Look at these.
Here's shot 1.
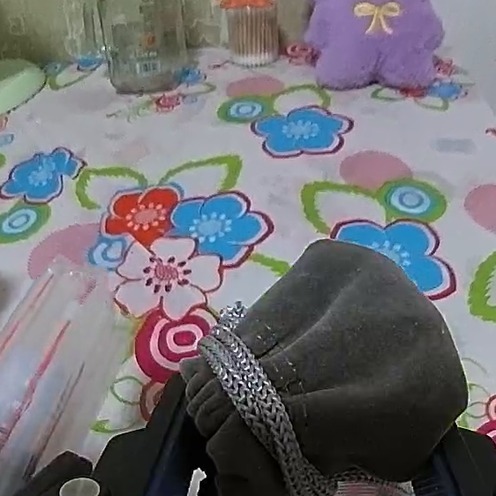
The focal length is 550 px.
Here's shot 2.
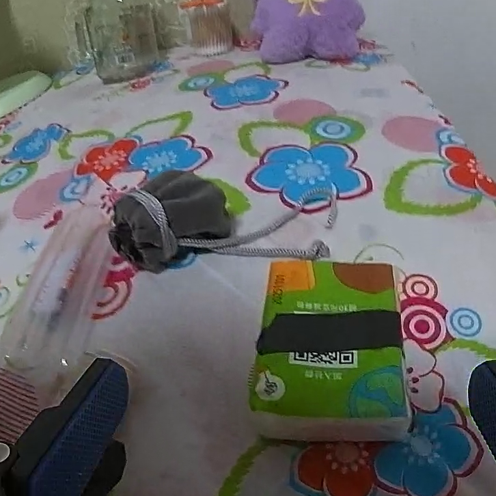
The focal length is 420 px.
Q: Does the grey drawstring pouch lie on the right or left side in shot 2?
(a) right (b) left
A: b
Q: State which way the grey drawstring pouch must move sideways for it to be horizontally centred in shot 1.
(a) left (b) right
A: a
